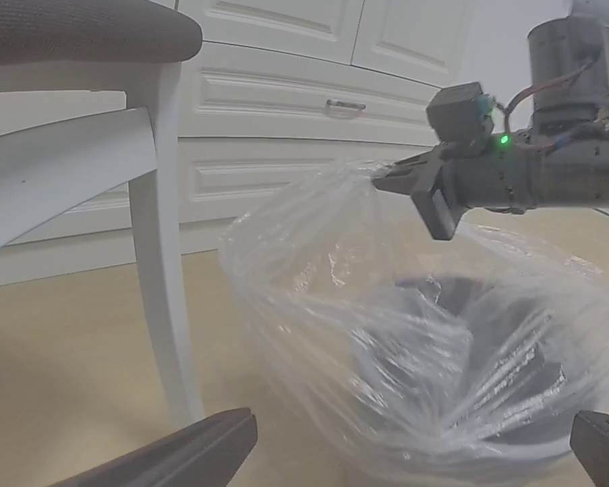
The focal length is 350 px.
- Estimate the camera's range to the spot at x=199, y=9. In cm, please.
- 57.9 cm
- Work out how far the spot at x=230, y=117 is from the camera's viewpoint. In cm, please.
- 70.1 cm
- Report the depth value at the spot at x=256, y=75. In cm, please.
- 68.0 cm
